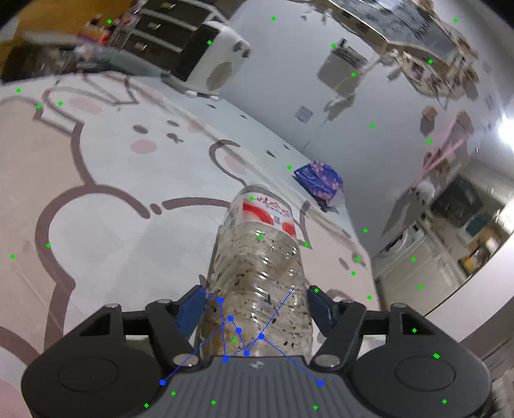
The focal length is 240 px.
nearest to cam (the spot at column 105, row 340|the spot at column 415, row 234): The spot at column 105, row 340
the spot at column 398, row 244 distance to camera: 2469 mm
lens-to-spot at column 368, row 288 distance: 372 mm
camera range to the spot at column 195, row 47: 484 mm
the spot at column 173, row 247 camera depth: 192 mm
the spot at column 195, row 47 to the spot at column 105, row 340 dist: 690 mm
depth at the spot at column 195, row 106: 545 mm
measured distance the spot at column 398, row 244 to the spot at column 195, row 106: 2691 mm
